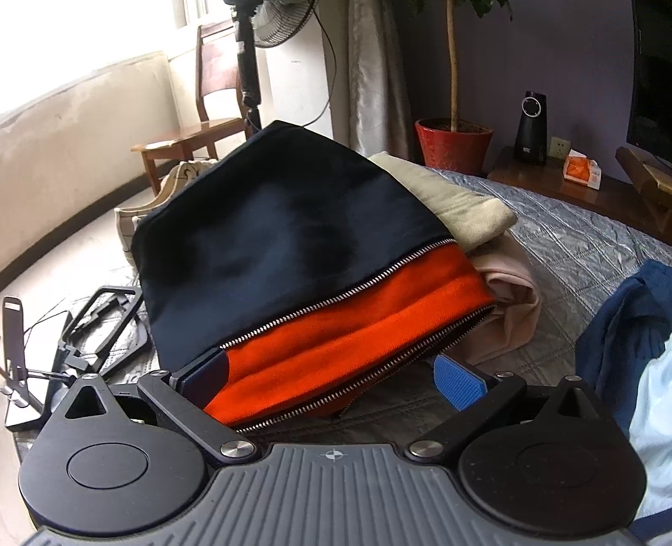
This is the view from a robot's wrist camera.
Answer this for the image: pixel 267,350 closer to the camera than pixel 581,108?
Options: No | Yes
Yes

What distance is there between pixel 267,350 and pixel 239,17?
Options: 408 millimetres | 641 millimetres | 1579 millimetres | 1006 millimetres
1006 millimetres

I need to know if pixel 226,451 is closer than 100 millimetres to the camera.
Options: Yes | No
Yes

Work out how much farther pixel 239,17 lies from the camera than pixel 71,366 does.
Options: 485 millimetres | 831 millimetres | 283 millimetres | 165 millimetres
485 millimetres

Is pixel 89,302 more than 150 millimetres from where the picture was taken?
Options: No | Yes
Yes

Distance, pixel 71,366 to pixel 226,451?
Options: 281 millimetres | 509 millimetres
281 millimetres

